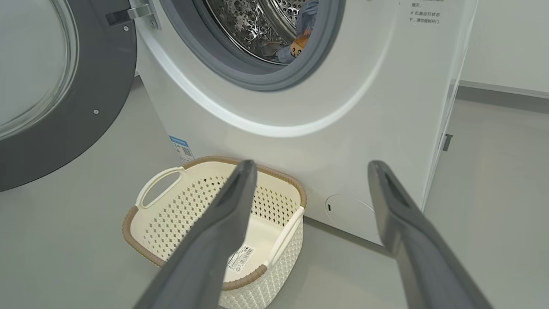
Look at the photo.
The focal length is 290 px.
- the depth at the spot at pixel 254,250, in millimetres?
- Approximately 578 millimetres
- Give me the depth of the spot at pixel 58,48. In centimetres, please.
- Approximately 43.6 centimetres
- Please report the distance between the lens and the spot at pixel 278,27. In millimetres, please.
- Approximately 696 millimetres
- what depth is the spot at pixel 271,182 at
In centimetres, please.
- Approximately 56.2 centimetres
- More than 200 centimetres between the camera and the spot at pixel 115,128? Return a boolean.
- False
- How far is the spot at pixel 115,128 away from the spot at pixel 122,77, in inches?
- Approximately 24.9 inches
